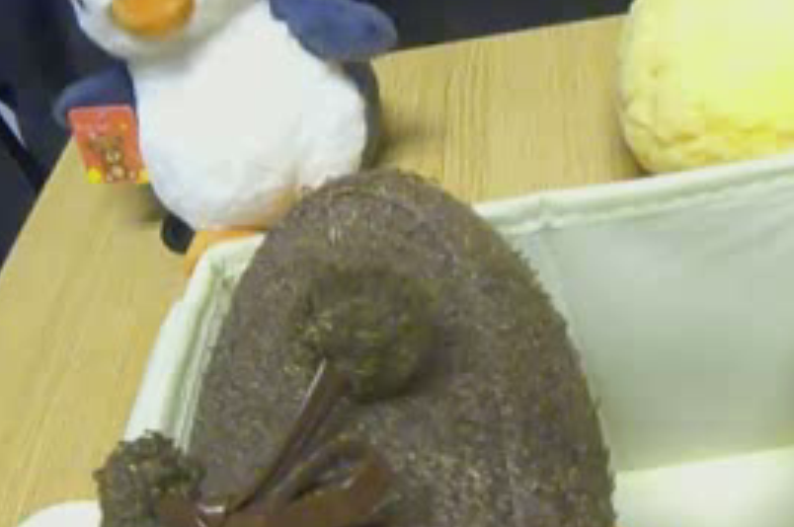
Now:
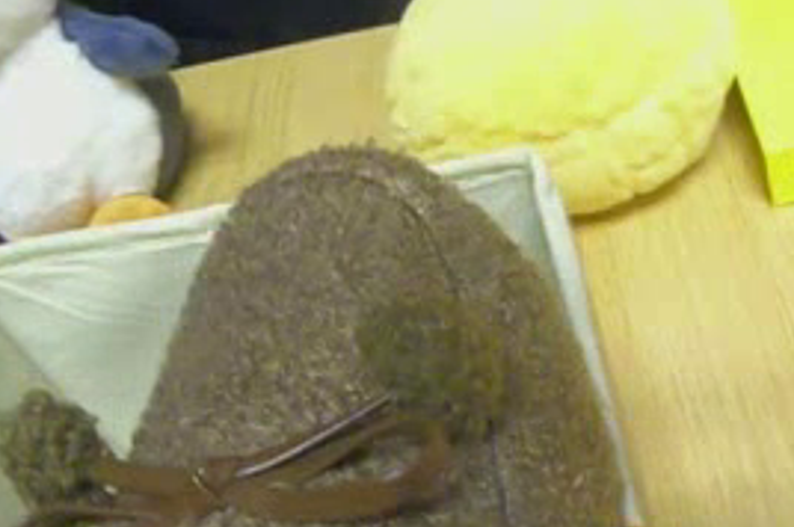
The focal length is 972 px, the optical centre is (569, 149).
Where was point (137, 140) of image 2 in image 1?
[345, 127]
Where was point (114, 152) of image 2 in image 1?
[321, 139]
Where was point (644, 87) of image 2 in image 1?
out of view
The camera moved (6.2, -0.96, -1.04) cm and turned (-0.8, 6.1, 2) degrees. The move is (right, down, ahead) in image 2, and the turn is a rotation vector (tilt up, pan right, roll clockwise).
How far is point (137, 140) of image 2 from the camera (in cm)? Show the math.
Same point in image 1: (345, 127)
Lens distortion: too large to triangulate
Estimated depth ≈ 46.1 cm
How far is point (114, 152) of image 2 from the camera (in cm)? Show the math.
Same point in image 1: (321, 139)
Lens distortion: too large to triangulate
Estimated depth ≈ 45.0 cm
